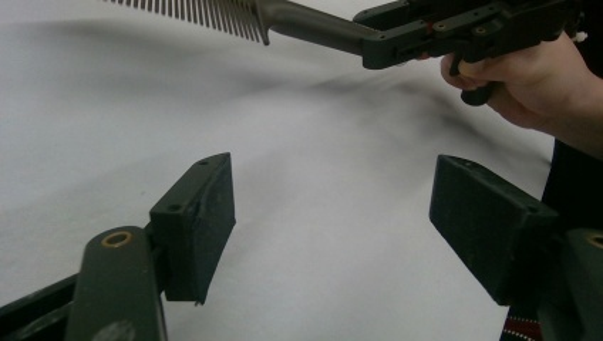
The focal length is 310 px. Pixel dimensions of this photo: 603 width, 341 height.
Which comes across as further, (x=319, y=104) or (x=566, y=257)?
(x=319, y=104)

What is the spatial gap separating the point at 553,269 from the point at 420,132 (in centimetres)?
21.1

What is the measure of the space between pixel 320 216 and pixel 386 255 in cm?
4.7

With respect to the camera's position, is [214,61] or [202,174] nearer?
[202,174]

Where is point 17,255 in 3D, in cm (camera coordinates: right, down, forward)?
(-10.0, 3.0, 10.8)

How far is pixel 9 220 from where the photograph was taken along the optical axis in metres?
0.111

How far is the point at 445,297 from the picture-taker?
0.188 meters

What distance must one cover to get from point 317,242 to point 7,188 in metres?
0.134

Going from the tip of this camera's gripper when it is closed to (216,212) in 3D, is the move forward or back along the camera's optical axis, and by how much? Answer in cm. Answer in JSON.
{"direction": "back", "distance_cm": 2.8}

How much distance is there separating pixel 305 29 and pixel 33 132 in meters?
0.144

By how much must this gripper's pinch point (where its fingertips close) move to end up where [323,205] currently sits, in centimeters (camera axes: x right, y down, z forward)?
(0.3, 1.8, 6.9)

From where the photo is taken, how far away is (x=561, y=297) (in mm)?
64

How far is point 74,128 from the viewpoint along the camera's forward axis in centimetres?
13.7

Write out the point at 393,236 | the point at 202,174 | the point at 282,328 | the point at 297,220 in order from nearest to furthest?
the point at 202,174
the point at 282,328
the point at 297,220
the point at 393,236

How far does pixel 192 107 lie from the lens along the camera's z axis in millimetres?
172

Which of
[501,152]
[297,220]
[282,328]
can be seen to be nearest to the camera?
[282,328]

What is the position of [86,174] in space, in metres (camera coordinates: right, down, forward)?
(-0.092, 0.001, 0.130)

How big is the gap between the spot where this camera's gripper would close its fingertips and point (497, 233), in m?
0.054

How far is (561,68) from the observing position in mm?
221

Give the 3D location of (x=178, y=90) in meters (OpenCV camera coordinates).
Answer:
(-0.069, -0.045, 0.173)

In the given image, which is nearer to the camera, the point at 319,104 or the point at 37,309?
the point at 37,309

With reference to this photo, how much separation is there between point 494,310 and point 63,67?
0.936 feet

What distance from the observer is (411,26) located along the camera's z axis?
0.192m

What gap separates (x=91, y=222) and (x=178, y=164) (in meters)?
0.044

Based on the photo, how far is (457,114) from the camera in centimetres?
31.1

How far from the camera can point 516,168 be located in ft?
1.030

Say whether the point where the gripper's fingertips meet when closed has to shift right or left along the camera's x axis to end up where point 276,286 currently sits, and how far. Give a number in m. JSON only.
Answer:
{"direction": "left", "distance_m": 0.022}
